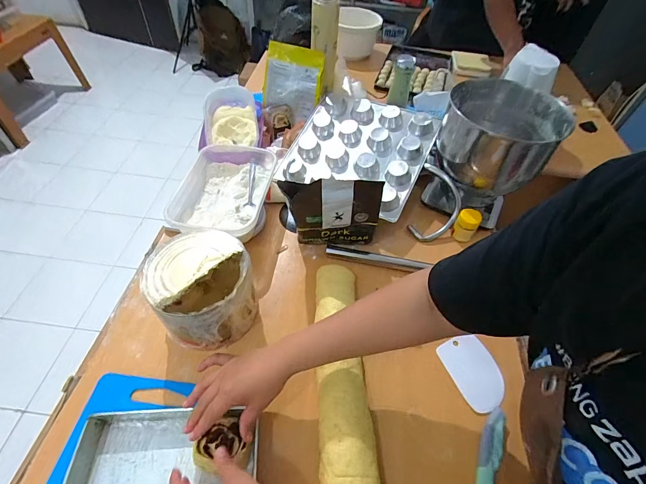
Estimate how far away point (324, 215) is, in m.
0.605
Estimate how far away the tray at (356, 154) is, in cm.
77.9
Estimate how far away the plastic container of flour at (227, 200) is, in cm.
70.2
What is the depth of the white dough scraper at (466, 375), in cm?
53.6
